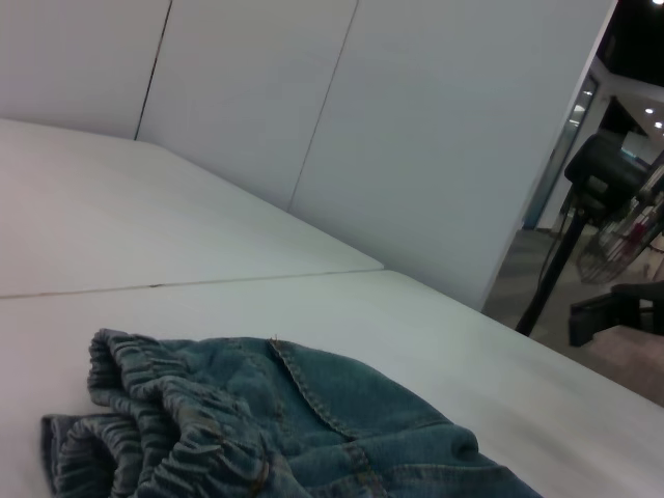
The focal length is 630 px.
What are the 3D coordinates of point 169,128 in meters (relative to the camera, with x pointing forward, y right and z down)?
(1.231, -0.302, -0.242)

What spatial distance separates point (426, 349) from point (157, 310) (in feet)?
0.973

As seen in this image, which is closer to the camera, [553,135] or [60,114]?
[553,135]

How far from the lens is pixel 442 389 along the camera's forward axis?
1.944ft

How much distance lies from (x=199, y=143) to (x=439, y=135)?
474 millimetres

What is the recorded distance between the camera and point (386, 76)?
1020 millimetres

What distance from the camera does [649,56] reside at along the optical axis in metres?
4.129

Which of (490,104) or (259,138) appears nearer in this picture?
(490,104)

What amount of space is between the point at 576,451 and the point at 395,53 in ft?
2.215

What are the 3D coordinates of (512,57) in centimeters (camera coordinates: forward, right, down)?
(92.1, 26.9, -28.2)

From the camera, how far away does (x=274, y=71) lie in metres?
1.120

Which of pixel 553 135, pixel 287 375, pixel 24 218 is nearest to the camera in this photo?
pixel 287 375

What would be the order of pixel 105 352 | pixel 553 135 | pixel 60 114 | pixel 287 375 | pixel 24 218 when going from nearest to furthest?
pixel 105 352 < pixel 287 375 < pixel 24 218 < pixel 553 135 < pixel 60 114

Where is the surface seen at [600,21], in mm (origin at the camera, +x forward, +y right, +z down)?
(864, 372, -314)

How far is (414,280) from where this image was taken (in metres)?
0.965

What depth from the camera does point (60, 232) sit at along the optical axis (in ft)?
2.106

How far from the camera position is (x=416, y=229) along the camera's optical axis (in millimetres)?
1002

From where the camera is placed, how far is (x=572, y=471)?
1.717 feet

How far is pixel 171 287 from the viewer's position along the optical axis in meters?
0.603

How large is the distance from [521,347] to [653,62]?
4033mm

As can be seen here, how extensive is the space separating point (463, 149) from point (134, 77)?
2.053 feet

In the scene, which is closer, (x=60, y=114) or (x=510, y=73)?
(x=510, y=73)

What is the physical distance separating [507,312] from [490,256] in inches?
88.40
